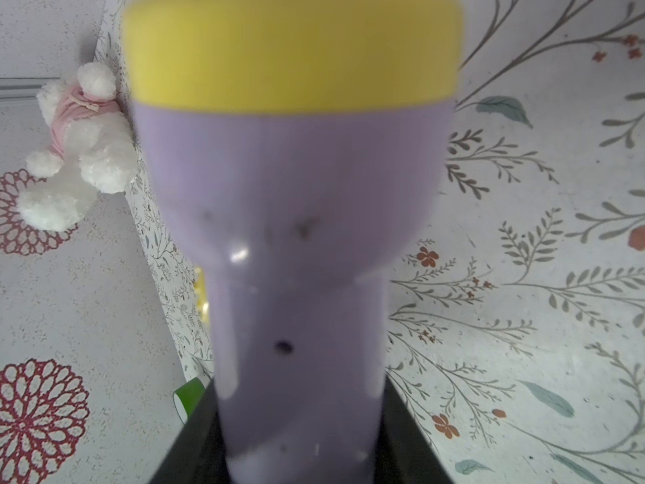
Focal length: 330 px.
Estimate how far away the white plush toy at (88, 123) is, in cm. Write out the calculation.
Actual size ~ 25.4 cm
Edges: (69, 228), (99, 63)
Size in the image = sqrt((99 - 69)**2 + (228 - 63)**2) = 168 px
Distance = focal length * actual size / size in the image = 330 * 25.4 / 168 = 49.9 cm
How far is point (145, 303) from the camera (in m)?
0.779
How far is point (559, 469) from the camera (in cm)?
19.3
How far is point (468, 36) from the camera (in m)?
0.175
